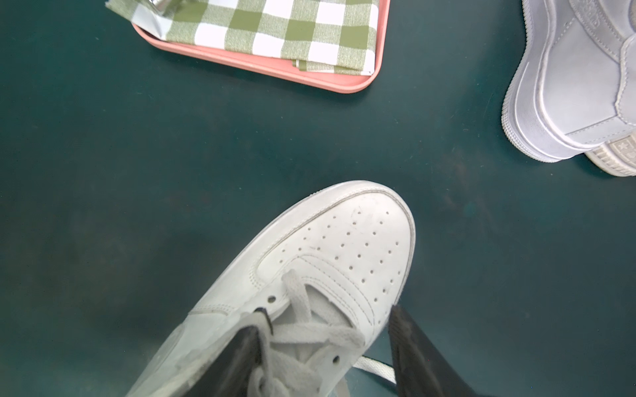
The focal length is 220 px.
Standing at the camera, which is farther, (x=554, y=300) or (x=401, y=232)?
(x=554, y=300)

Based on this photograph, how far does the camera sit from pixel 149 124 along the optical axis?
0.193 m

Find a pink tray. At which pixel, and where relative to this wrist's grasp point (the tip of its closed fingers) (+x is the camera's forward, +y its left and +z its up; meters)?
(262,73), offset (0.116, 0.056, 0.158)

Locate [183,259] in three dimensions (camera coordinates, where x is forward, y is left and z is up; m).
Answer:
(0.176, 0.109, -0.047)

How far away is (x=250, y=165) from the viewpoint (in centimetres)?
19.5

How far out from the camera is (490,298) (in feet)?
0.639

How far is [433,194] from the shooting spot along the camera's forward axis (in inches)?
8.14

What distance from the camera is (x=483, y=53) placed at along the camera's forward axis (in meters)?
0.241

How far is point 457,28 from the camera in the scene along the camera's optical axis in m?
0.243

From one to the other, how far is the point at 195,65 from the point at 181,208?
4.95 inches

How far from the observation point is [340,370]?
11.0cm

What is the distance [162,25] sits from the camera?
19.0cm

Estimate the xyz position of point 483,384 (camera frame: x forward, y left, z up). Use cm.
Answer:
(18.2, -13.3, -14.4)

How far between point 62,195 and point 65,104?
75 millimetres

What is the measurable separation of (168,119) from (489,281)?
0.313 meters

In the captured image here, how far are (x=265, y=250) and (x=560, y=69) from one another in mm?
277

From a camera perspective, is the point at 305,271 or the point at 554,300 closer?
the point at 305,271

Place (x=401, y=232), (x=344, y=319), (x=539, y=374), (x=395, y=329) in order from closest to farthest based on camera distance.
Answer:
(x=395, y=329), (x=344, y=319), (x=401, y=232), (x=539, y=374)
